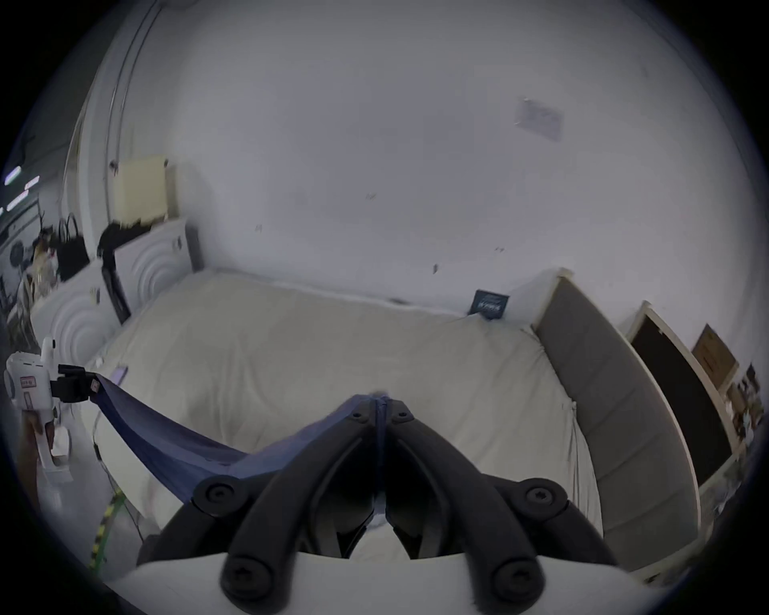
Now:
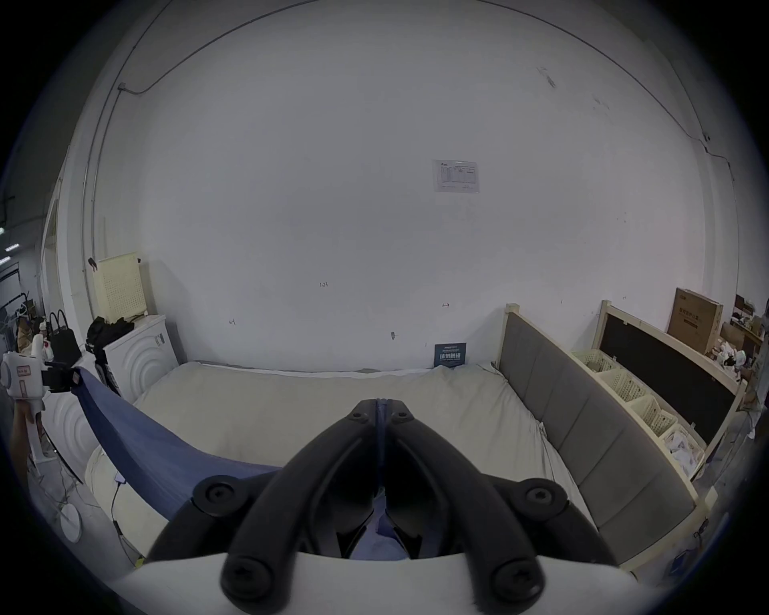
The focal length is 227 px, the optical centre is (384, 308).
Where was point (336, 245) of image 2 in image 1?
[391, 160]
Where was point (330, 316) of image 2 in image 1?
[371, 237]
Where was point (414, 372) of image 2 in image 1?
[449, 314]
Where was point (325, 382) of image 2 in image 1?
[353, 307]
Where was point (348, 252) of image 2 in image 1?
[404, 170]
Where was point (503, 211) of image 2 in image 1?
[576, 170]
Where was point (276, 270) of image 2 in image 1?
[319, 179]
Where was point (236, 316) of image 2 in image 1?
[267, 226]
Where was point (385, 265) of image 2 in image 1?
[443, 192]
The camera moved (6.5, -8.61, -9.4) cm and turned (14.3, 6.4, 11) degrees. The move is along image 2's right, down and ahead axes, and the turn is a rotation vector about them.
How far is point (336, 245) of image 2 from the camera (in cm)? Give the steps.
Match in image 1: (391, 160)
Lens distortion: too large to triangulate
Estimated depth ~ 105.7 cm
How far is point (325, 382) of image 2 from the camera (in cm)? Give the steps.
Match in image 1: (353, 307)
Lens distortion: small
Corrected for the turn = (353, 307) rotated by (-14.3, -6.4, -11) degrees = (331, 374)
Parallax in y = 374 - 382 = -8 px, too small to triangulate
Estimated depth ~ 106.5 cm
